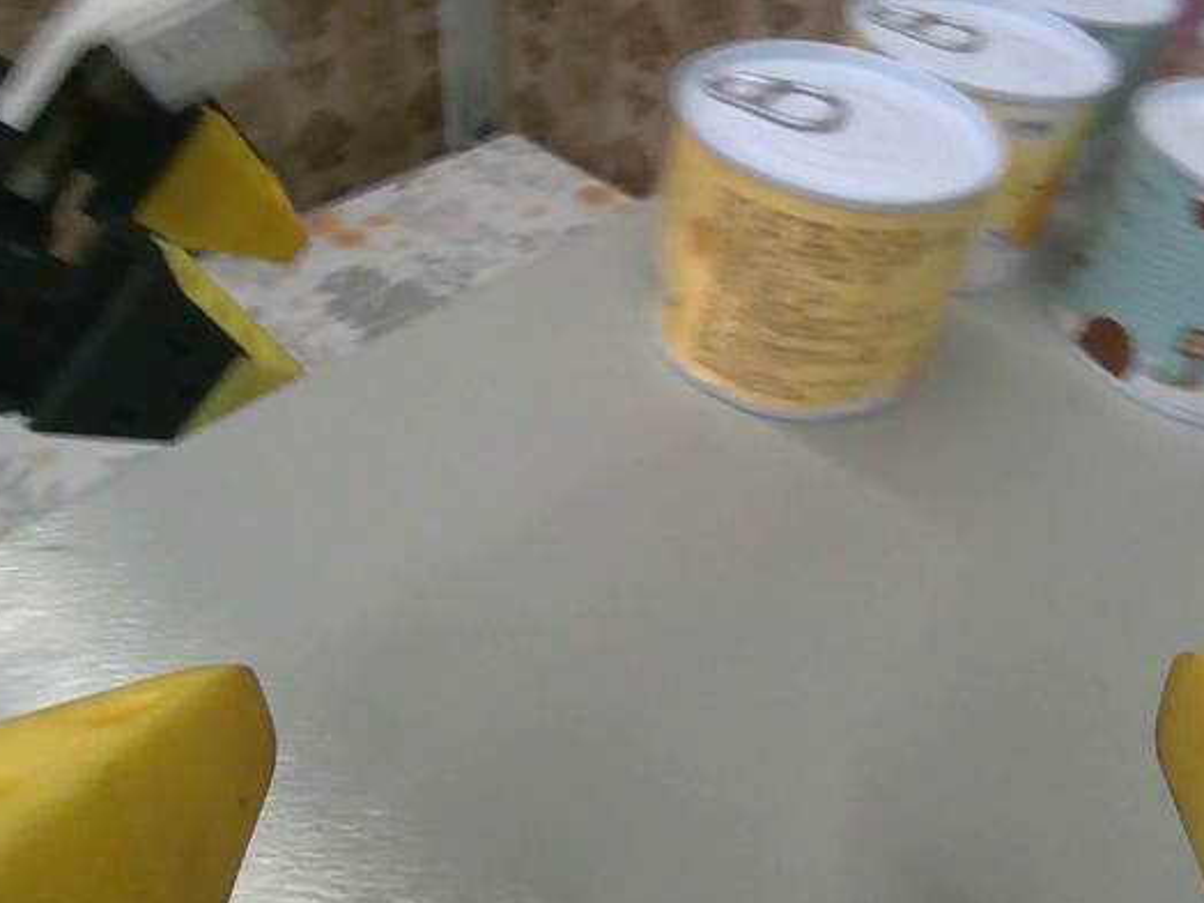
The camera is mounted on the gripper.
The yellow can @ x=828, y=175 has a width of 0.067 meters.
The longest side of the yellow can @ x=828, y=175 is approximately 0.094 meters.
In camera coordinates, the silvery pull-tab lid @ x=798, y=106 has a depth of 0.205 meters.
